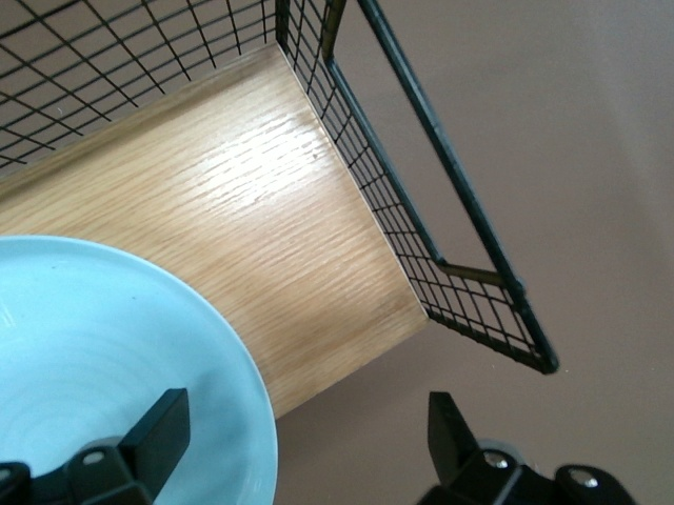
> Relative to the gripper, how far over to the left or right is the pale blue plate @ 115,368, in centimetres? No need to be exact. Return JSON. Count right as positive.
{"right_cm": -9}
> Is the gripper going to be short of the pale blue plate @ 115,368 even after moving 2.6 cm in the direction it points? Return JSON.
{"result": false}
